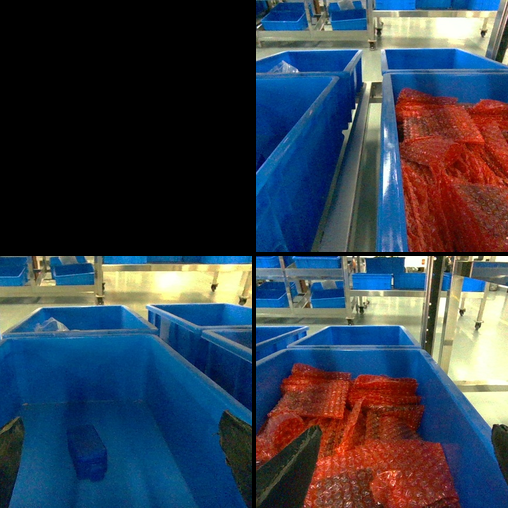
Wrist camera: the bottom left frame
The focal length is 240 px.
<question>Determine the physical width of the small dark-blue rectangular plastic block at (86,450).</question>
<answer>~2.1 in.</answer>
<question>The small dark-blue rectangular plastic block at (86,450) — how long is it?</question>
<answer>~3.3 in.</answer>
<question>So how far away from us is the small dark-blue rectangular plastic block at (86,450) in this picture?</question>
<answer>~13.2 in.</answer>
